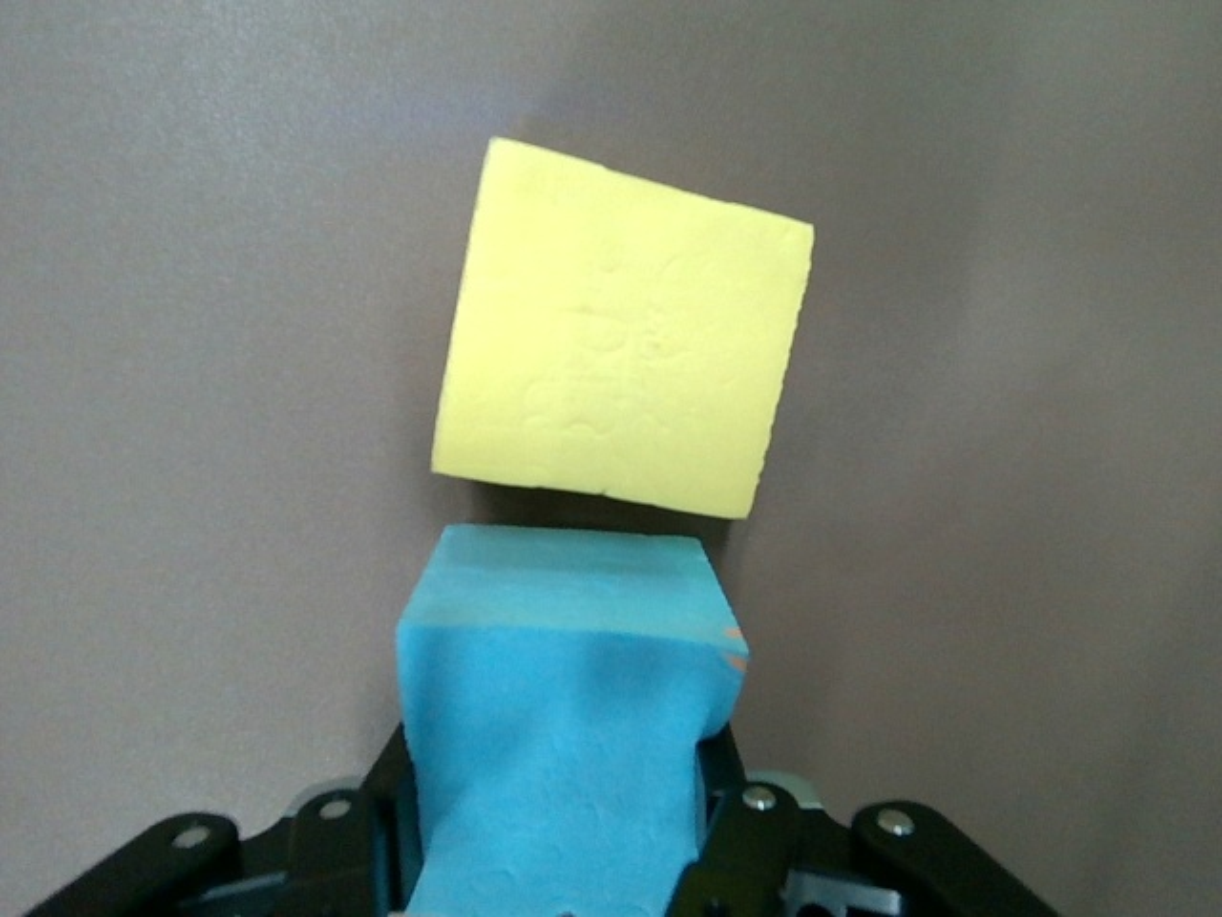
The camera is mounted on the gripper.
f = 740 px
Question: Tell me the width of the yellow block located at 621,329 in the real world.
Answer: about 6.2 centimeters

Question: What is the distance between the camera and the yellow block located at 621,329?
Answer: about 13.3 centimeters

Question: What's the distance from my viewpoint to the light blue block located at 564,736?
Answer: about 12.8 centimeters

